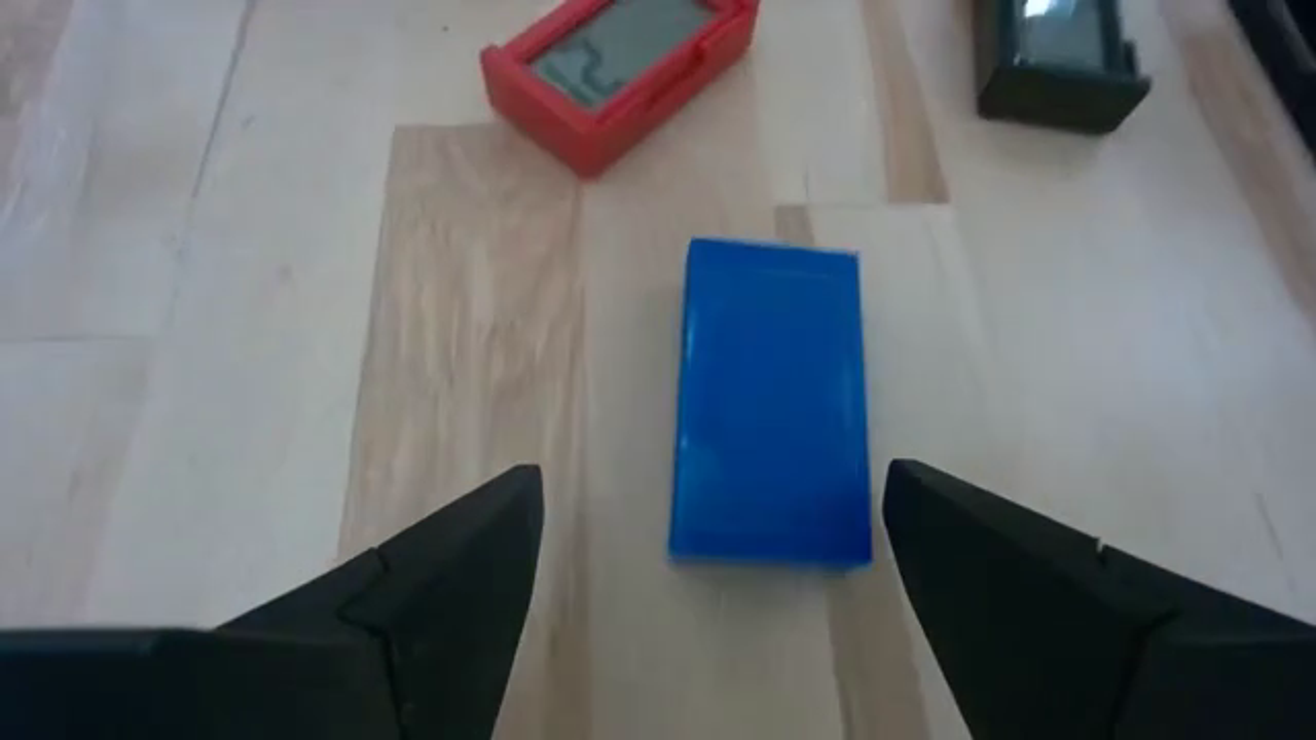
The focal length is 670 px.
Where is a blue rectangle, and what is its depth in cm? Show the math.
Pixel: (770, 496)
Edge pixels: (679, 397), (863, 407)
Size in the image = √((863 - 679)² + (407 - 397)²) = 184 px
True size ≈ 3.5 cm
Distance from the camera = focal length · true size / size in the image = 670 · 3.5 / 184 = 12.7 cm
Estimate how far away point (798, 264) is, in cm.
13.7
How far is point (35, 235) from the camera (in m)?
0.153
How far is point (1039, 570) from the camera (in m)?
0.071
